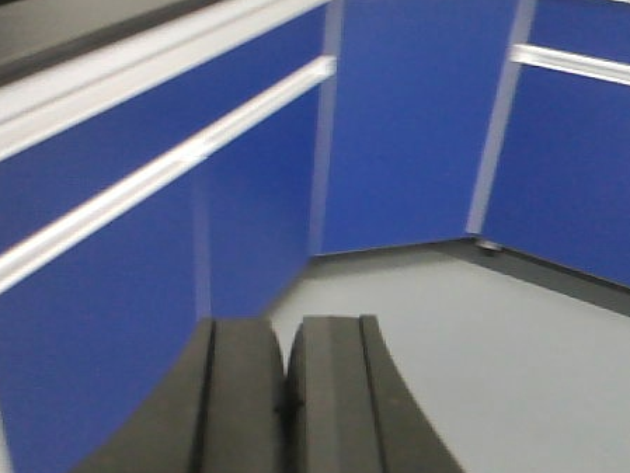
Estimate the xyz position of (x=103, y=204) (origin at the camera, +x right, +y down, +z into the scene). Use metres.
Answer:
(-0.253, -0.039, 0.818)

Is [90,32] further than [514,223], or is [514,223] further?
[514,223]

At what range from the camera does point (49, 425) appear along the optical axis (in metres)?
0.86

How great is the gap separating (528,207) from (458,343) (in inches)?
13.20

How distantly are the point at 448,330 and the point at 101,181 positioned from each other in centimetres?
87.8

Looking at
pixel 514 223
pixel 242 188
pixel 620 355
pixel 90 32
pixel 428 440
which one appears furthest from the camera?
pixel 514 223

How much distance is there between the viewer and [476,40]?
1.32 metres

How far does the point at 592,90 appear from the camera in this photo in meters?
1.32

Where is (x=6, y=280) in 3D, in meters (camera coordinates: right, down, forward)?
(-0.319, 0.045, 0.712)

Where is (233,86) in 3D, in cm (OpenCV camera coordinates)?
(-12.0, -22.0, 100.0)

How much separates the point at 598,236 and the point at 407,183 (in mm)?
403

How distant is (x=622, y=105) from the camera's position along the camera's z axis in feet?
4.32

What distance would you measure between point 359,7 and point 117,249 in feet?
2.08

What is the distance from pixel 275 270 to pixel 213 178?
354mm

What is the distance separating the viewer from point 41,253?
74.8 centimetres

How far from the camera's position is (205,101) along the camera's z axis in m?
0.95

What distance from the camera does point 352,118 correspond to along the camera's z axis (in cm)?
133.7

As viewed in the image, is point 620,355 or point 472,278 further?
point 472,278

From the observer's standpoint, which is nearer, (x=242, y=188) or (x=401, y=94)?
(x=242, y=188)

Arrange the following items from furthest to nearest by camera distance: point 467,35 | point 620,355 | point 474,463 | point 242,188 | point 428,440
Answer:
1. point 620,355
2. point 467,35
3. point 474,463
4. point 242,188
5. point 428,440

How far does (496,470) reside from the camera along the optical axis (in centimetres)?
118.4

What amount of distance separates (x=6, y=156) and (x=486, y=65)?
976mm

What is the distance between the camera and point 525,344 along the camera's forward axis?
1.45m
